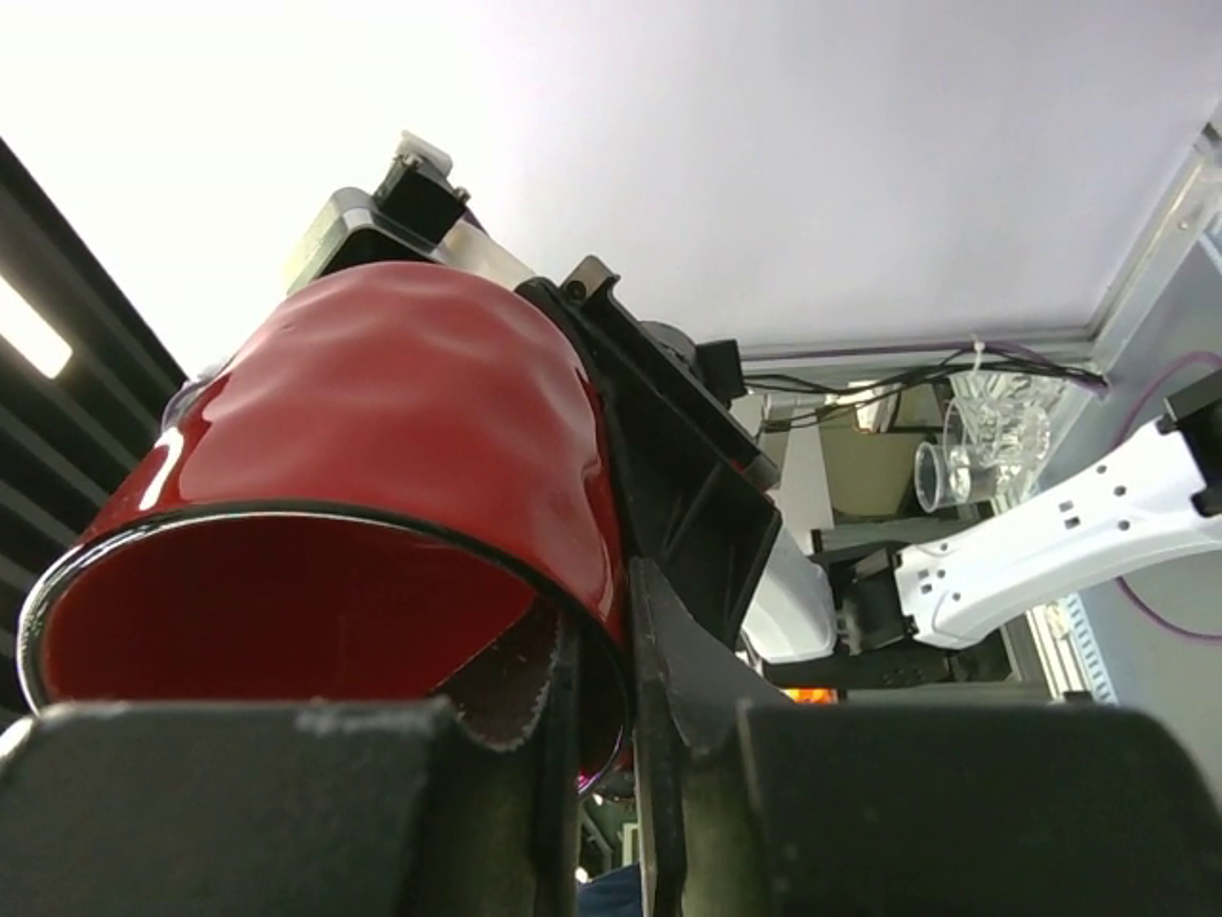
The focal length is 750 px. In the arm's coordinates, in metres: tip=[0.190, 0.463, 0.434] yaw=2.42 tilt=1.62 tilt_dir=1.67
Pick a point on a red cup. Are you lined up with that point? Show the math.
Red cup: at (384, 482)
Going straight down, the gripper lands at: (609, 564)
Error right in the image ≈ -0.048 m
Error up in the image ≈ -0.023 m (measured in the arm's xy plane; from this camera angle, the point appears above the landing spot)
Image right, in the arm's axes = (cos(yaw), sin(yaw)) = (cos(2.42), sin(2.42)) = (-0.751, 0.661)
Image up, in the arm's axes = (-sin(yaw), cos(yaw)) = (-0.661, -0.751)
Move = error right × image right + error up × image up = -0.048 × (-0.751, 0.661) + (-0.023) × (-0.661, -0.751) = (0.051, -0.014) m
Target = tip + move = (0.190, 0.463) + (0.051, -0.014) = (0.241, 0.449) m
Distance to move = √(0.051² + (-0.014)²) = 0.053 m
Lined up (within 0.02 m)? 0.053 ≥ 0.02, so no
